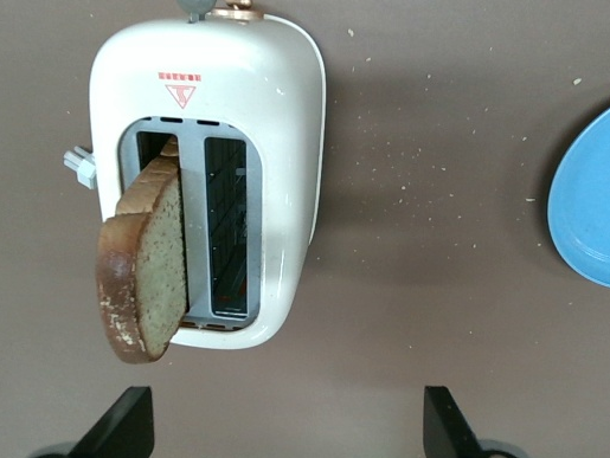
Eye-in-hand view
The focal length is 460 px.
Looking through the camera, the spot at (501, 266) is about 458 millimeters away.
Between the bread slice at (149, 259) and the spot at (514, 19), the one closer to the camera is the bread slice at (149, 259).
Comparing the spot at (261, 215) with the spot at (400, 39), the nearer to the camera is the spot at (261, 215).
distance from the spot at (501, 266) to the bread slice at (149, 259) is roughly 352 millimeters
